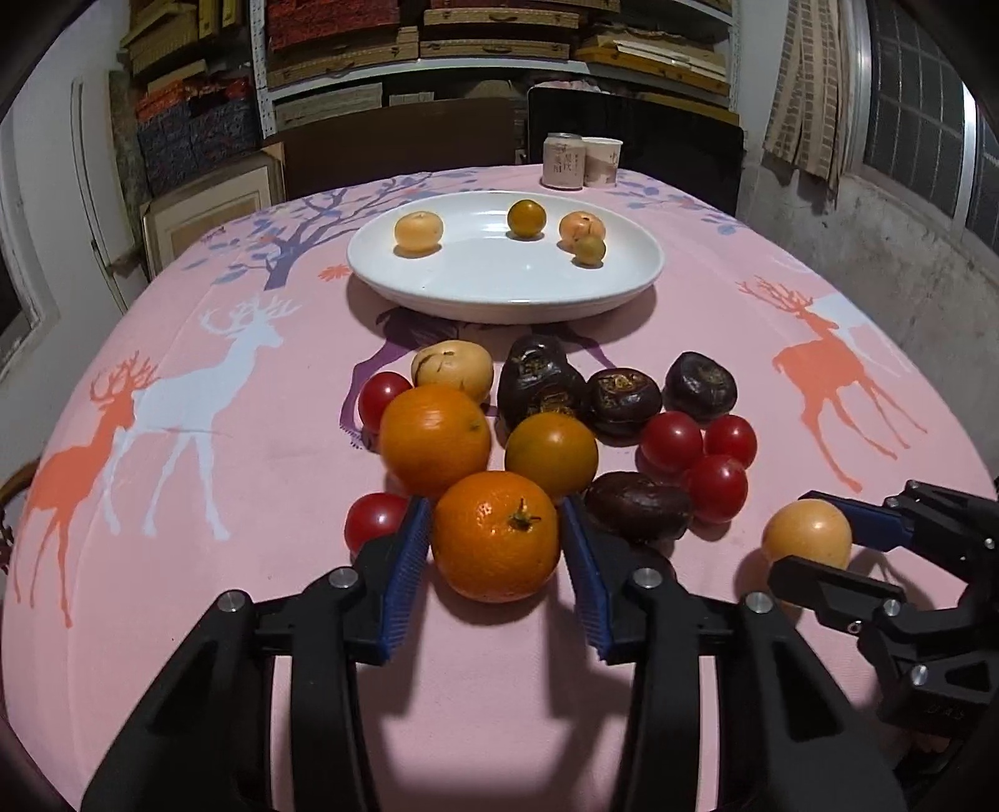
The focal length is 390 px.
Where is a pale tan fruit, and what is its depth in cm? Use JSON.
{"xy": [451, 370], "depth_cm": 17.6}
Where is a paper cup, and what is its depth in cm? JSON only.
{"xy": [601, 161], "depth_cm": 50.0}
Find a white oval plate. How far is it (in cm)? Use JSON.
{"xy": [437, 281], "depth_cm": 28.3}
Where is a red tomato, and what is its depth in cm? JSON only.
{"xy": [375, 522], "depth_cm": 12.9}
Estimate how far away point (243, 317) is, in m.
0.270
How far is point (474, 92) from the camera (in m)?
1.057
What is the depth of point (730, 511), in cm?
13.6
